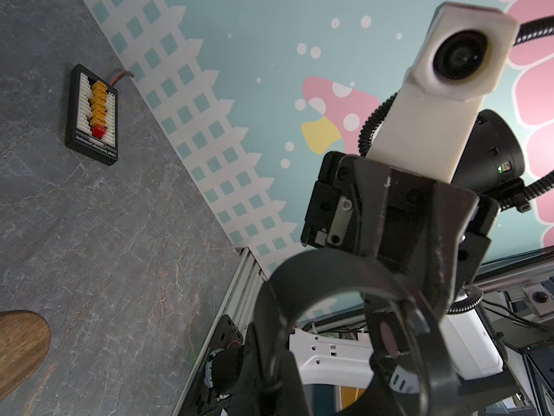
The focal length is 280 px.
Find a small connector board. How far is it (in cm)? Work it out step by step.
Pixel: (91, 130)
Edge pixels: (68, 112), (116, 116)
Apparent size = √((116 − 68)² + (116 − 112)²) = 48 px
Actual size ≈ 7.0 cm
Depth = focal length × actual size / apparent size = 280 × 7.0 / 48 = 40.8 cm
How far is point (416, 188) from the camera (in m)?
0.16
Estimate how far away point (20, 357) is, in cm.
20.0
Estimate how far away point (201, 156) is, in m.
0.65
